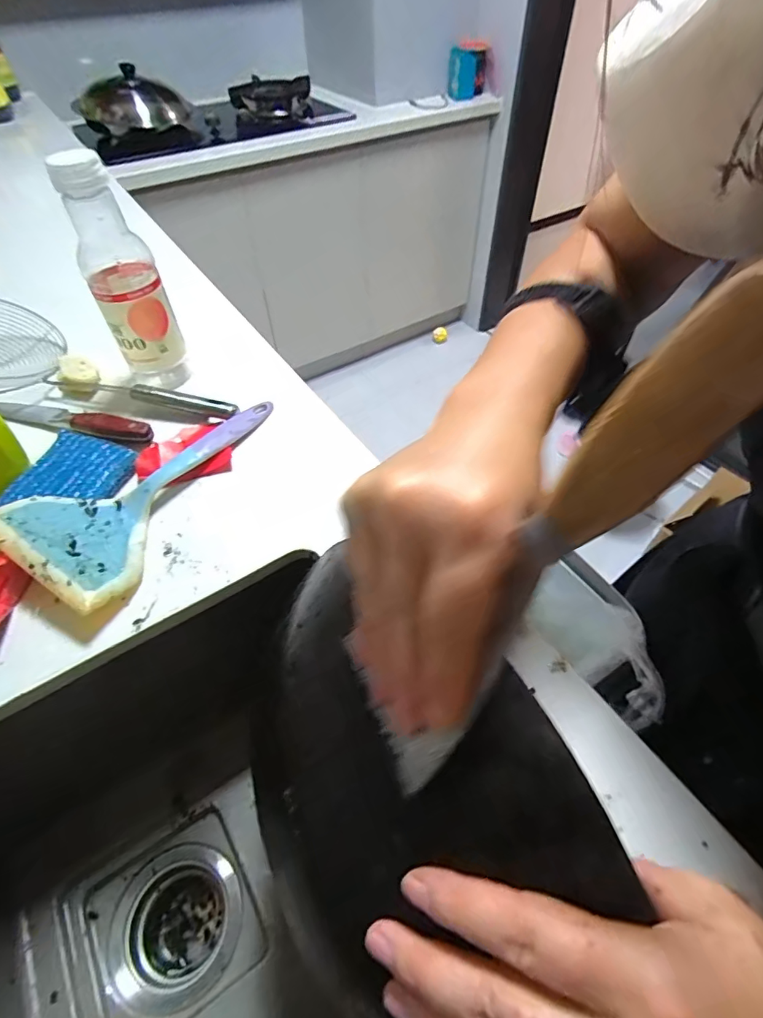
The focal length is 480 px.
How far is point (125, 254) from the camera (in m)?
0.41
